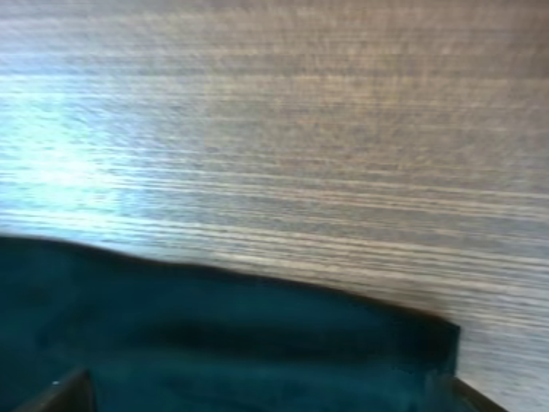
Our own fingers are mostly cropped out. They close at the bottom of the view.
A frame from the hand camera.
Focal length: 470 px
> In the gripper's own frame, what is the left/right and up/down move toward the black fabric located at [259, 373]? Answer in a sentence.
In the gripper frame, pointing the fingers straight at the black fabric located at [259, 373] calls for a shift of 0.5 cm to the left and 7.7 cm down.
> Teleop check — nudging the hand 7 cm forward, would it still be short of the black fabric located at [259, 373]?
Yes.
